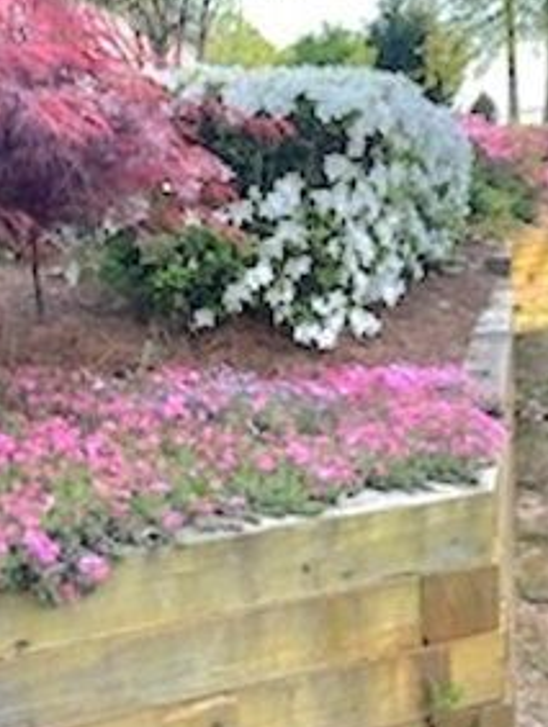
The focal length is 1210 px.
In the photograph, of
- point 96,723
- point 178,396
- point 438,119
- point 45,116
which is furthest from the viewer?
point 438,119

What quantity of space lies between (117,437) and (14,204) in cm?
58

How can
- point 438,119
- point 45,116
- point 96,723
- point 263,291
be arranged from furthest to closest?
1. point 438,119
2. point 263,291
3. point 45,116
4. point 96,723

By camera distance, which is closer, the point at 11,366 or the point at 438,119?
the point at 11,366

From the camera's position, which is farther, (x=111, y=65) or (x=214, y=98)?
(x=214, y=98)

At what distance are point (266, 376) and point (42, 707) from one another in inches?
65.8

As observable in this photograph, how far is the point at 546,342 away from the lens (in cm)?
833

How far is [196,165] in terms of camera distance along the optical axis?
110 inches

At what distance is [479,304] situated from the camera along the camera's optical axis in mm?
5149

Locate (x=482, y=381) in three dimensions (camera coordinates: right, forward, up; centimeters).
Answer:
(56, 332, -5)

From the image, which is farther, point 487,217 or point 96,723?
point 487,217

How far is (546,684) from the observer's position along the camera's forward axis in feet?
9.29

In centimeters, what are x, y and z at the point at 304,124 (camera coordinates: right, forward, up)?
(10, 407, 79)

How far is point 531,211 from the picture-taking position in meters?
11.2

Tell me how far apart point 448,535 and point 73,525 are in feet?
2.28

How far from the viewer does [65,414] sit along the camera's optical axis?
8.31 feet

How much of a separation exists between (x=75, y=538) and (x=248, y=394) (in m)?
1.00

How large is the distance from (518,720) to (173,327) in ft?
5.56

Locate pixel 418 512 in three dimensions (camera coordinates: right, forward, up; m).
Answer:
(0.25, 2.15, -0.26)

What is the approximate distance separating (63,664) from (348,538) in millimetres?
542

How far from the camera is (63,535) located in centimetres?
185

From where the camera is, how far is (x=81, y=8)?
262 centimetres

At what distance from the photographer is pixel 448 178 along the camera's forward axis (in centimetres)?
556
